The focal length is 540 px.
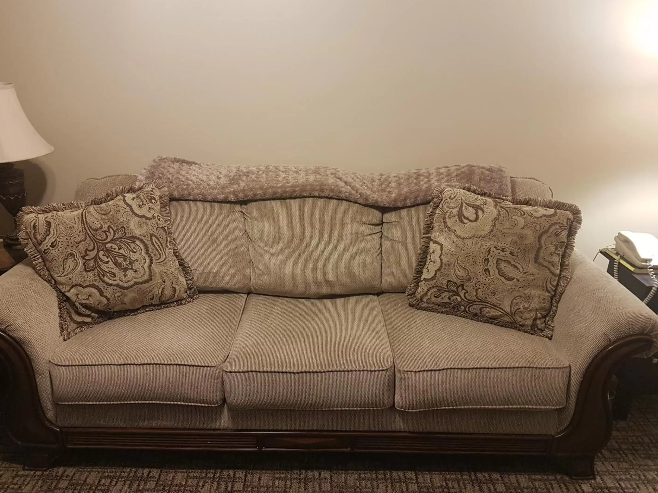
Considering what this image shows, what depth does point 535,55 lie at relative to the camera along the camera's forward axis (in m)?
2.33

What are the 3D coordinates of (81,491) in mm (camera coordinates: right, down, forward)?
(-816, 811, 1782)

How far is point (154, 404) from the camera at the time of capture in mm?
1773

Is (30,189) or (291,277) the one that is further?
(30,189)

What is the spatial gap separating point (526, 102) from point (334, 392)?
1.56m

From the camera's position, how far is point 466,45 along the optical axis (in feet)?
7.61

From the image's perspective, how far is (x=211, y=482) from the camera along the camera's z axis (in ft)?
5.97

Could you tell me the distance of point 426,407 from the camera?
173 cm

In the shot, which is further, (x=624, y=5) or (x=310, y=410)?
(x=624, y=5)

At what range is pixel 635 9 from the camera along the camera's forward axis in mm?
2242

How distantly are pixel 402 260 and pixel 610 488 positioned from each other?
105 centimetres

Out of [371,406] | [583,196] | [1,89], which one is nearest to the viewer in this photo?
[371,406]

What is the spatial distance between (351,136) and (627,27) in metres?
1.24

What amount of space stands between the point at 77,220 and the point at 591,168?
7.23ft

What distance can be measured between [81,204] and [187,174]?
416 millimetres

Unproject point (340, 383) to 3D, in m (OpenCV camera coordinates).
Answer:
(0.04, 0.43, 1.70)

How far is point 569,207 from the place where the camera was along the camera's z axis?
1.96 metres

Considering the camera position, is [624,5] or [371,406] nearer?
[371,406]

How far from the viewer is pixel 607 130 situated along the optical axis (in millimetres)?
2442

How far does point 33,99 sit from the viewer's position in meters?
2.46

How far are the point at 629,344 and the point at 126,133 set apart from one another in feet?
7.20

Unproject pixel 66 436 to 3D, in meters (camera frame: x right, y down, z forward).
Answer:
(-0.89, 0.64, 1.83)

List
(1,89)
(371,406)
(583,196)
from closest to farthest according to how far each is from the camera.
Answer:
(371,406), (1,89), (583,196)
